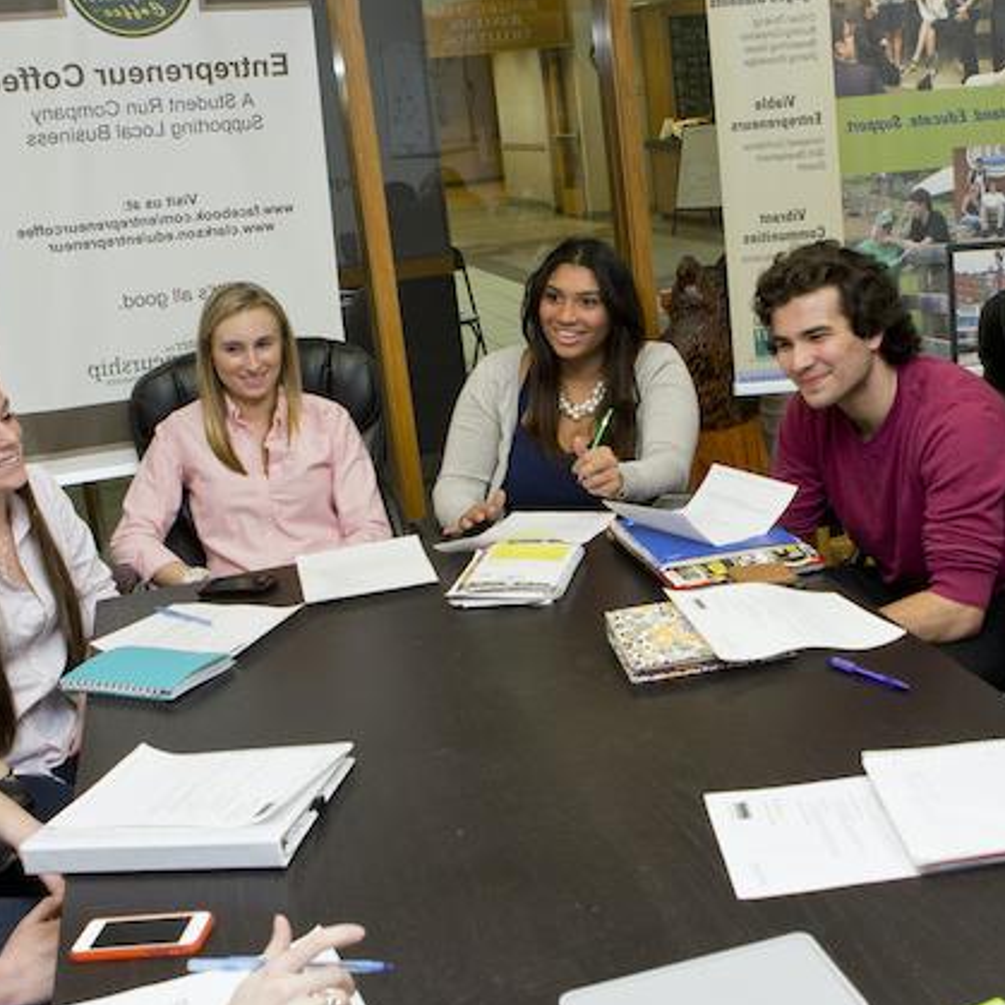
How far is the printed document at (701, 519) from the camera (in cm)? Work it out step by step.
Edge pixels: (609, 508), (797, 490)
True size parallel to the image plane ≈ 34.0 cm
Size in pixels = sqrt((797 - 609)^2 + (508 - 490)^2) = 189 px
Focal length ≈ 1430 px
Depth = focal length * true size / size in pixels = 1430 * 34.0 / 189 = 257.2 cm
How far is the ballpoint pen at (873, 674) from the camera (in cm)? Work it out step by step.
Edge pixels: (828, 657), (908, 691)
True size parallel to the image plane ≈ 11.2 cm
Size in pixels = sqrt((908 - 828)^2 + (691 - 657)^2) = 87 px
Depth = focal length * true size / size in pixels = 1430 * 11.2 / 87 = 184.1 cm
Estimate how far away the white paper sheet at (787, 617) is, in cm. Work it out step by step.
Edge pixels: (670, 592), (904, 637)
True size parallel to the image plane ≈ 33.8 cm
Size in pixels = sqrt((904 - 670)^2 + (637 - 592)^2) = 238 px
Depth = focal length * true size / size in pixels = 1430 * 33.8 / 238 = 203.1 cm
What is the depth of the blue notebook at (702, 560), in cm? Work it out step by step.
Edge pixels: (617, 545), (823, 560)
True size parallel to the image plane ≈ 34.7 cm
Size in pixels = sqrt((823 - 617)^2 + (560 - 545)^2) = 207 px
Depth = focal length * true size / size in pixels = 1430 * 34.7 / 207 = 239.7 cm
